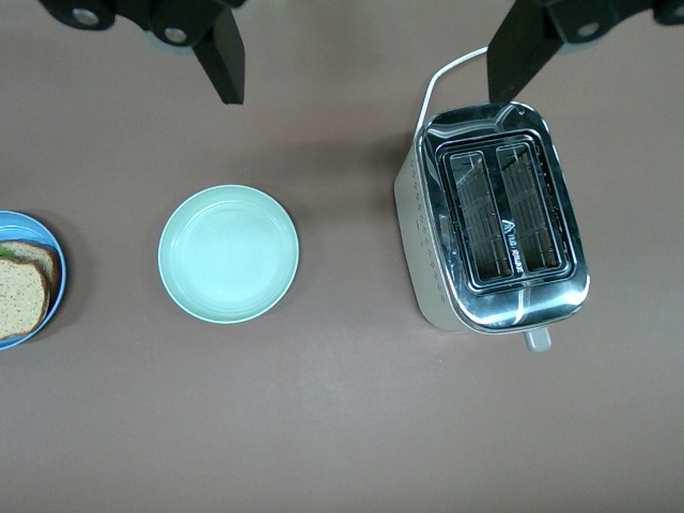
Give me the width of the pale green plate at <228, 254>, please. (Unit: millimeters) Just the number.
200
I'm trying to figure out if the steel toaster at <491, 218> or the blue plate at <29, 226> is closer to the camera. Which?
steel toaster
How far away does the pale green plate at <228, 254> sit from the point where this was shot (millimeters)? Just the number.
600
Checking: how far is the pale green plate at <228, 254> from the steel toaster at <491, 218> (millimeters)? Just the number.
362
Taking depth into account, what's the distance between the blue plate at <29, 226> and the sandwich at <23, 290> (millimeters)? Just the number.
98
